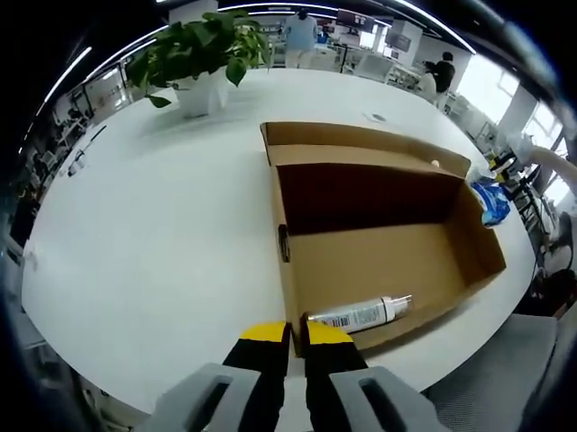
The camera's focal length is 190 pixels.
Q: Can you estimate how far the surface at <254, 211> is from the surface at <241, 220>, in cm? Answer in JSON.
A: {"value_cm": 2.3}
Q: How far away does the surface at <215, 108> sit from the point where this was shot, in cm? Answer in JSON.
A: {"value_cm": 38.0}
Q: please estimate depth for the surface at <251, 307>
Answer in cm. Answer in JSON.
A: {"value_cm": 18.8}
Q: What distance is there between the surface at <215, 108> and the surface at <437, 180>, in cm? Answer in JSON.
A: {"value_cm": 51.0}
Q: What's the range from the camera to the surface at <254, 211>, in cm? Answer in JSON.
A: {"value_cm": 24.5}
